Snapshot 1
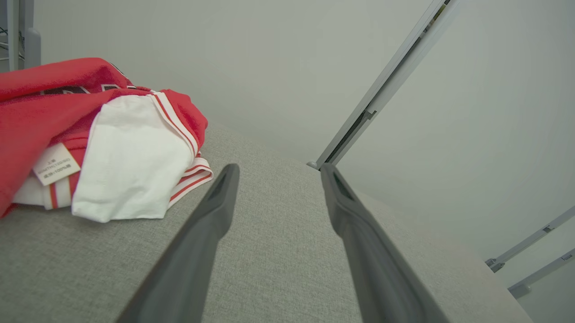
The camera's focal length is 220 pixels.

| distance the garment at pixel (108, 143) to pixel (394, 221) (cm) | 50 |
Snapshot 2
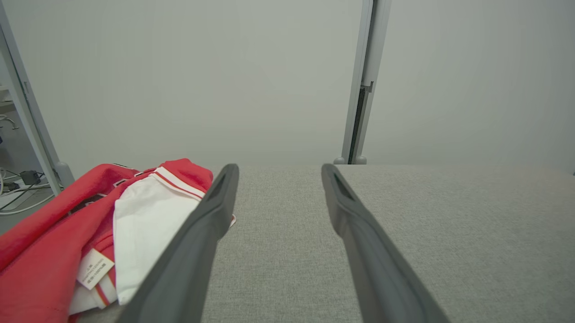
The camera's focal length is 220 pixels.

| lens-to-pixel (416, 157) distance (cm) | 81 |
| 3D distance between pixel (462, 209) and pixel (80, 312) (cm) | 48 |
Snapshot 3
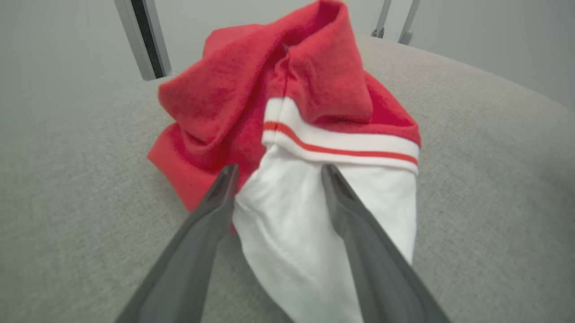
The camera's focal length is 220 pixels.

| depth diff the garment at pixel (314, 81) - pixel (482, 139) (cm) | -11 |
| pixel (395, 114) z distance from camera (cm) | 13 |
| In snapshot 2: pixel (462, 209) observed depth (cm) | 32 |
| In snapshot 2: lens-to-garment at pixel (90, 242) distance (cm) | 20 |
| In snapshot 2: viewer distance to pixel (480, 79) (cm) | 69 |
